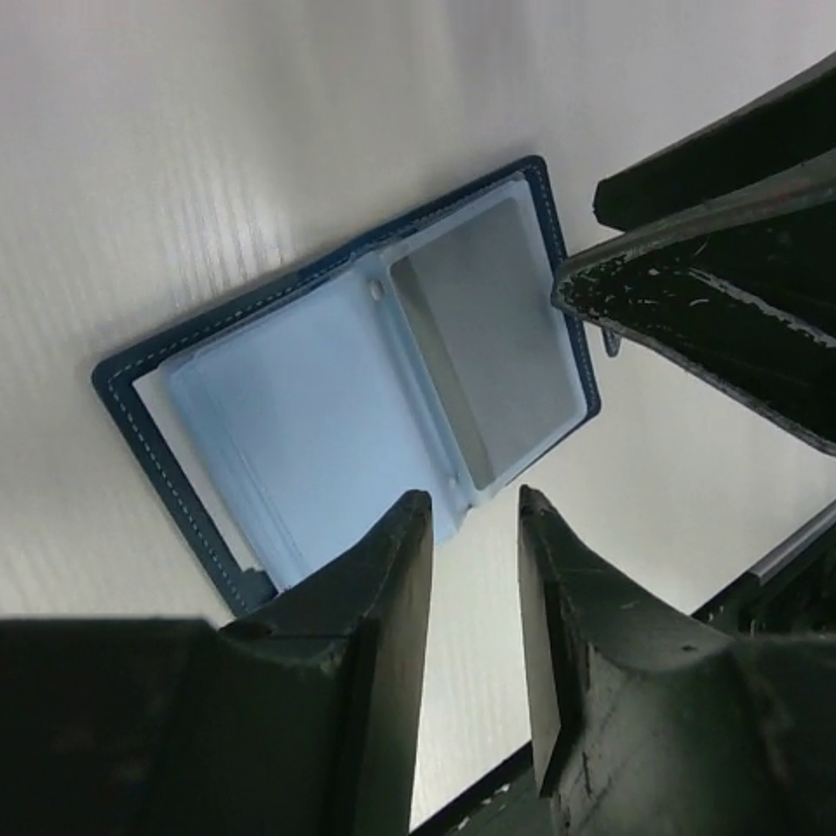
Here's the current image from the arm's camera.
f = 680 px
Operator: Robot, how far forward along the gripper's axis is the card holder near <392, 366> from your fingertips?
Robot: 6.1 centimetres
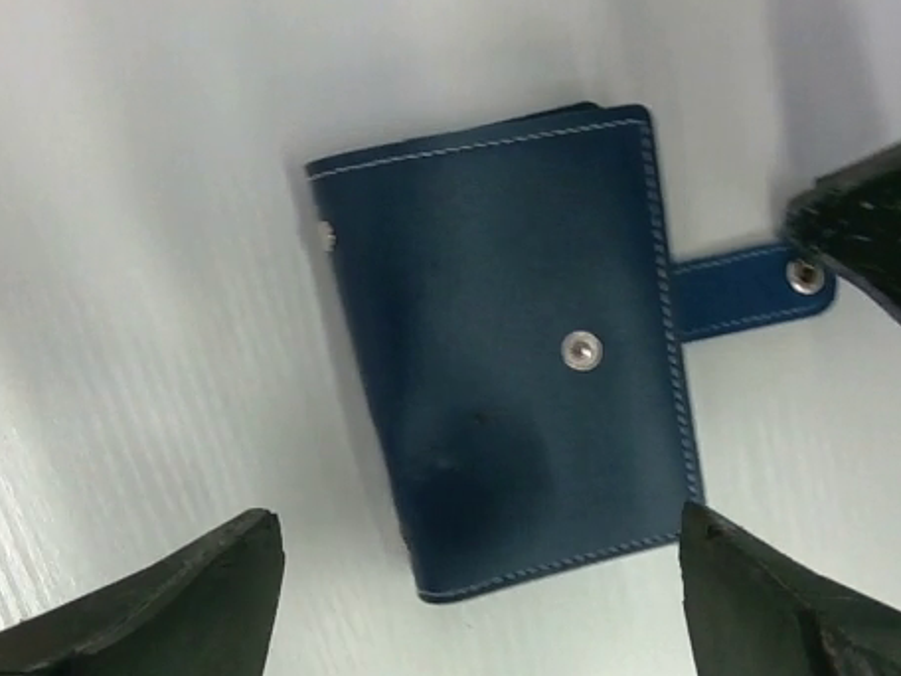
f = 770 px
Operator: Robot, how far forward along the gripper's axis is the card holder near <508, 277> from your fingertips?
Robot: 5.7 centimetres
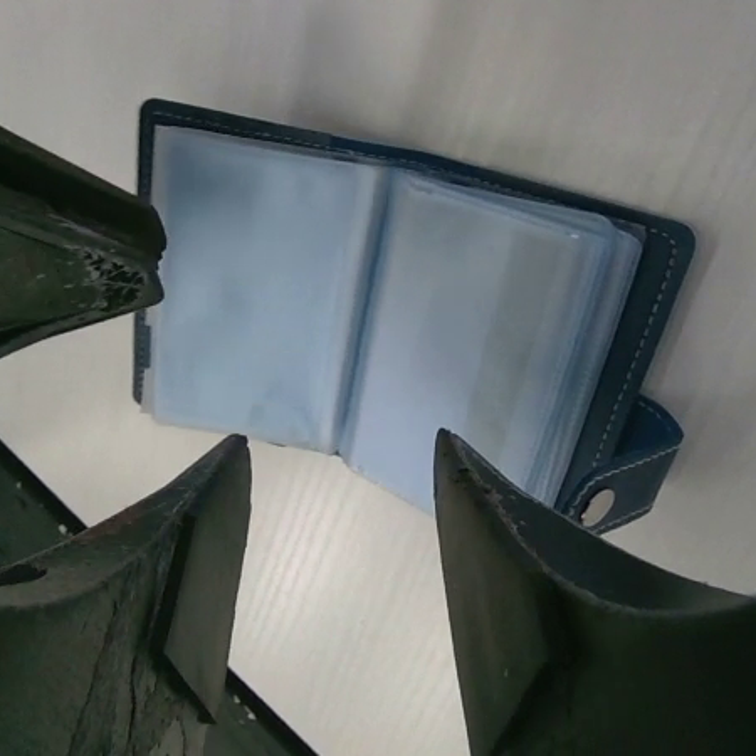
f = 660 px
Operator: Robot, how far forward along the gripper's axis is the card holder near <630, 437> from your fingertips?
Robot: 0.9 centimetres
